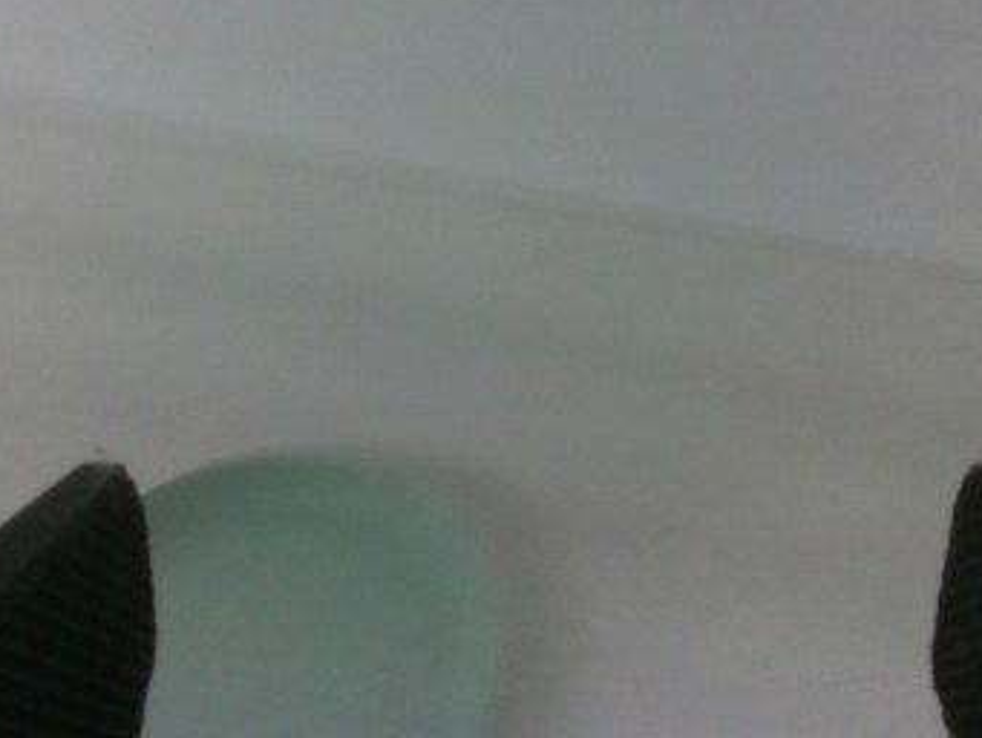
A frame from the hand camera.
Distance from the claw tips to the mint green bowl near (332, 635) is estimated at 407mm.
